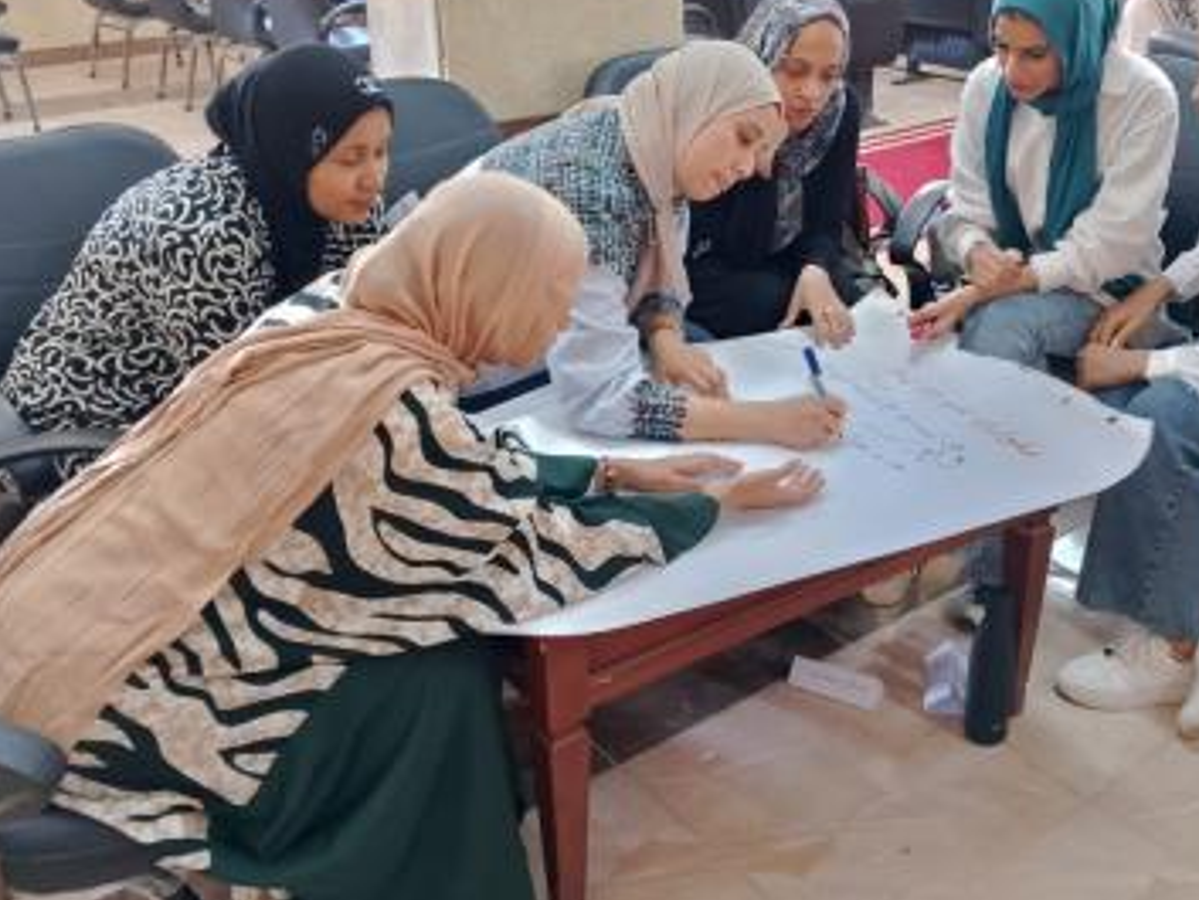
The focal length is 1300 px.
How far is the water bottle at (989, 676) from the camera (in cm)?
184.6
